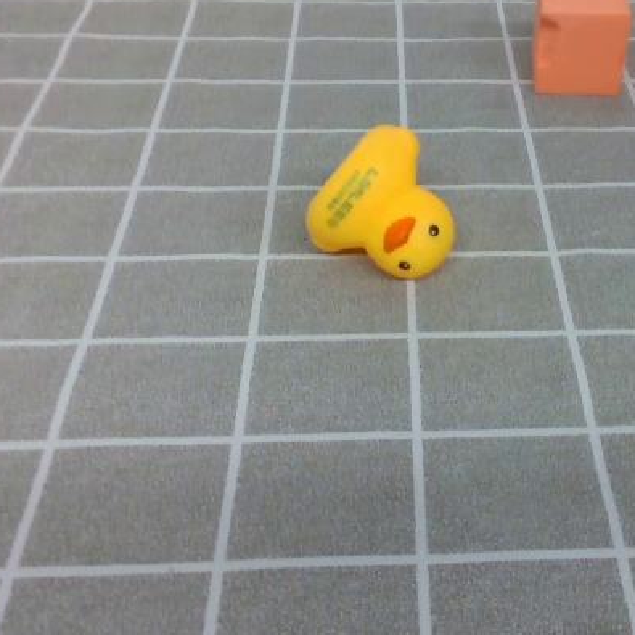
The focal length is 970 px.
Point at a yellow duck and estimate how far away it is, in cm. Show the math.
Position in the image: (372, 206)
Edges: (338, 167), (445, 257)
Size in pixels = √((445 - 338)² + (257 - 167)²) = 140 px
Actual size ≈ 4.5 cm
Depth = focal length × actual size / size in pixels = 970 × 4.5 / 140 = 31.2 cm
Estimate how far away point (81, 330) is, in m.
0.300
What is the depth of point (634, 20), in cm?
46.7
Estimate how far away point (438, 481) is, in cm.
26.0
